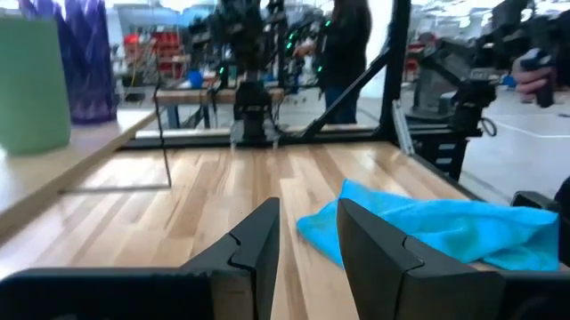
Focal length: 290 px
L/R offset from the jaws to the light blue cloth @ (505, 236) - right 25.7 centimetres
forward gap from the jaw tips along the tool axis to the light blue cloth - 20.3 centimetres
wrist image vertical delta from the gripper's centerline to the light blue cloth - down 14.9 centimetres
